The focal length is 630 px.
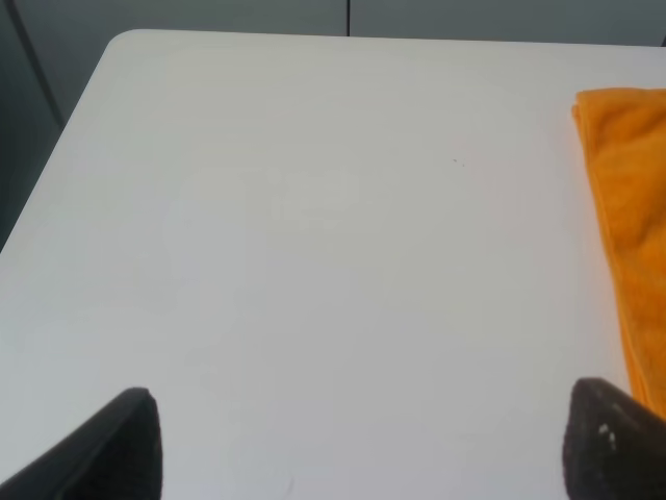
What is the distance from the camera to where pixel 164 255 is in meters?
0.478

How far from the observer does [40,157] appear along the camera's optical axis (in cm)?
97.3

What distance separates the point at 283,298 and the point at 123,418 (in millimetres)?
356

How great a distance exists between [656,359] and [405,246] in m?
0.184

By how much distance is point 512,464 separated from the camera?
1.247 feet

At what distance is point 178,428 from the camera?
0.392 meters

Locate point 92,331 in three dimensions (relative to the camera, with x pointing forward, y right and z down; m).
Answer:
(0.436, -0.164, 0.058)

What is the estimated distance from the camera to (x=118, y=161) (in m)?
0.542

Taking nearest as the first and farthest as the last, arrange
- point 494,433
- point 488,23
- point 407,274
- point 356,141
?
1. point 494,433
2. point 407,274
3. point 356,141
4. point 488,23

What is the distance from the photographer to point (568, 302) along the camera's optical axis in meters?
0.453

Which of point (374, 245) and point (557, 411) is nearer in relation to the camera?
point (557, 411)

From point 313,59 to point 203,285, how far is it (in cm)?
28.9

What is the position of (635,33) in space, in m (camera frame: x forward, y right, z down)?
(0.776, 0.369, -0.259)

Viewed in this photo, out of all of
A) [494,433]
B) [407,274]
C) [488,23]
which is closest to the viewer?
[494,433]

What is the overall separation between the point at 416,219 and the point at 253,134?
0.560 ft

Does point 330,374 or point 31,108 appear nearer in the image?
point 330,374

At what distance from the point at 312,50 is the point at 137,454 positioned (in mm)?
593

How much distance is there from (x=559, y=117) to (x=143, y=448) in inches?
21.85

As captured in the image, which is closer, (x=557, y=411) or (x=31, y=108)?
(x=557, y=411)

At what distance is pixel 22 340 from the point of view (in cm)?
43.2

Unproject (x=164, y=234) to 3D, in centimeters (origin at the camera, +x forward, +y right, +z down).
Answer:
(49.1, -12.9, -0.9)

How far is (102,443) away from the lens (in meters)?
0.090

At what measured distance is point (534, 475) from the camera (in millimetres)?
376
